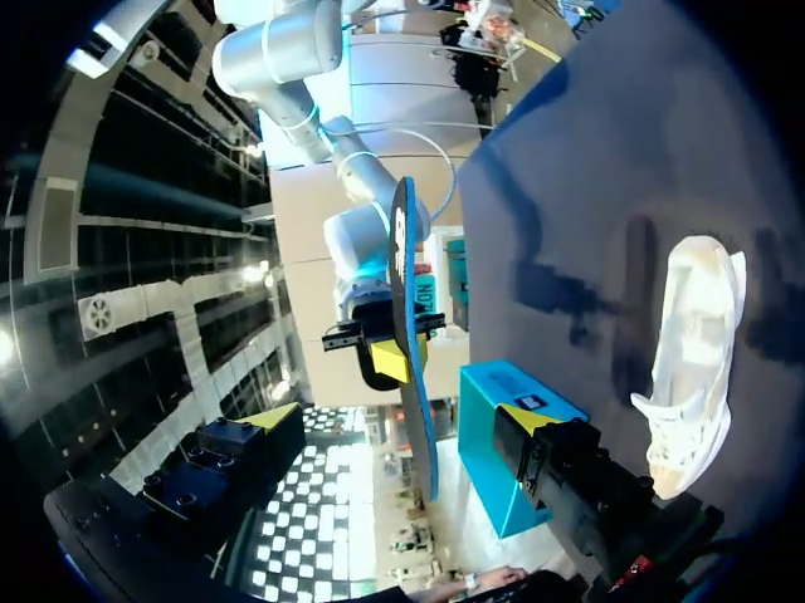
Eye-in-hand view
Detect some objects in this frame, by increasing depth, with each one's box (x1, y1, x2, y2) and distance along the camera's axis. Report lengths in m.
1. teal box: [458, 361, 589, 538], 0.554 m
2. teal box: [415, 274, 436, 313], 1.727 m

